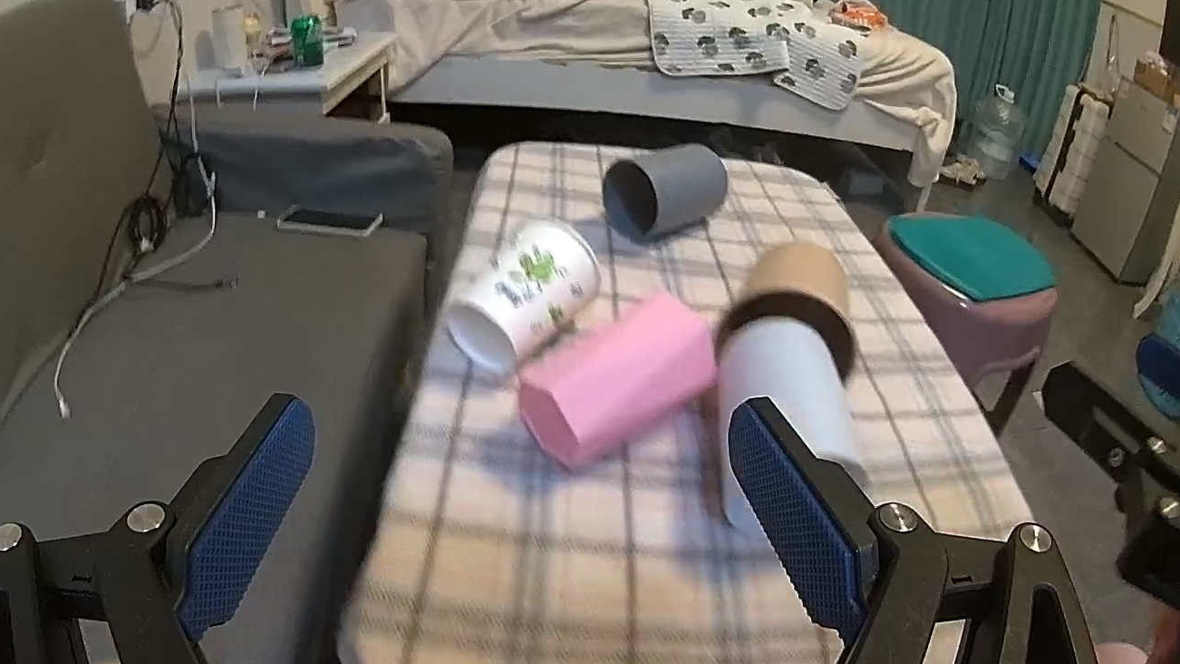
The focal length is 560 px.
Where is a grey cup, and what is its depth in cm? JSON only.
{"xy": [658, 194], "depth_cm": 43.1}
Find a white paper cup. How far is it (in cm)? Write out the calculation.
Location: (542, 279)
Edge pixels: (466, 355), (583, 237)
Span in pixels = sqrt((583 - 466)^2 + (355 - 237)^2) = 166 px
Actual span: about 10.2 cm
Distance from the camera = focal length * actual span / span in pixels = 560 * 10.2 / 166 = 34.4 cm
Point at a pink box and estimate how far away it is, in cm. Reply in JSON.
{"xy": [597, 390], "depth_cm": 26.2}
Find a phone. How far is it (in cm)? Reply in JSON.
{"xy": [301, 219], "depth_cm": 85.6}
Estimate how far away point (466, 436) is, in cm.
29.2
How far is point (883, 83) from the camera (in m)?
1.37
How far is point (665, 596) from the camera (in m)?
0.21
